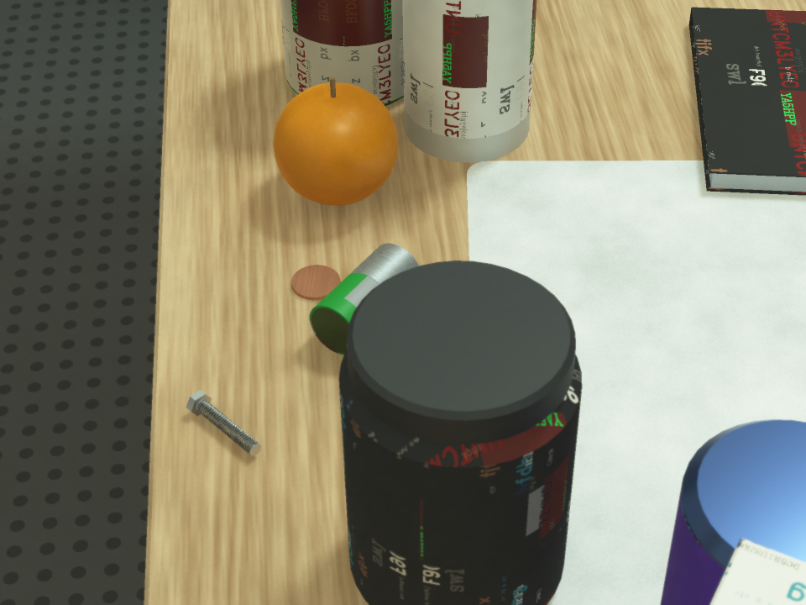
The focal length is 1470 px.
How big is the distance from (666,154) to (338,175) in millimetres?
174

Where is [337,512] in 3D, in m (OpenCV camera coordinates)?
(-0.025, 0.082, 0.574)

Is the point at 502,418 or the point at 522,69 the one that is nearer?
the point at 502,418

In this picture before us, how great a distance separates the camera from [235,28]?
2.735 ft

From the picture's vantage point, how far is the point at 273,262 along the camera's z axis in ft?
2.246

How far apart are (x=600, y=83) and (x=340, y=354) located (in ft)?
0.804

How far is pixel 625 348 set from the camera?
639mm

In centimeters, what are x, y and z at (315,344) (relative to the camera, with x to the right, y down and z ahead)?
(-3.8, 1.9, 64.4)

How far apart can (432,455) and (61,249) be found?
176.8 centimetres

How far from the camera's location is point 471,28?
0.686 meters

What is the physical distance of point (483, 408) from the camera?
449mm

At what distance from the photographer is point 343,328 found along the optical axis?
625 mm

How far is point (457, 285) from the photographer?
491mm

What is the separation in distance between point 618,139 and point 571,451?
0.299m

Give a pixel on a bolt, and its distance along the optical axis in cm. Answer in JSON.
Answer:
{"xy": [222, 422], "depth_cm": 60.1}

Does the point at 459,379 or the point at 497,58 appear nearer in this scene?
the point at 459,379

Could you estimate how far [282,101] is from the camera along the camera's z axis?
78.1 centimetres

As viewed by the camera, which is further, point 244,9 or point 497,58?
point 244,9
